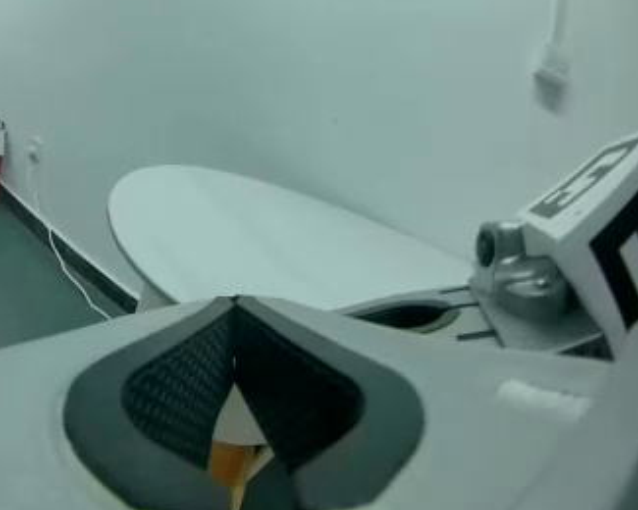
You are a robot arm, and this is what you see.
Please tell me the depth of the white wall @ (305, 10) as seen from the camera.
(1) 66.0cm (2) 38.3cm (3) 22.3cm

(1)

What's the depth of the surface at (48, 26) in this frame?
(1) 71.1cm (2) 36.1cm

(1)

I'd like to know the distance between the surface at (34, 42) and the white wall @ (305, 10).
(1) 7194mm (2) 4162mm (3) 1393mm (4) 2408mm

(3)

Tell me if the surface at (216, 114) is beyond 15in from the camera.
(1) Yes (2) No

(1)

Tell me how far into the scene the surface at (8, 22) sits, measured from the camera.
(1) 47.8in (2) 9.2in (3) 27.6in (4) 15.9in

(3)

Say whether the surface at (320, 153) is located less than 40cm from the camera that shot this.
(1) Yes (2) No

(2)

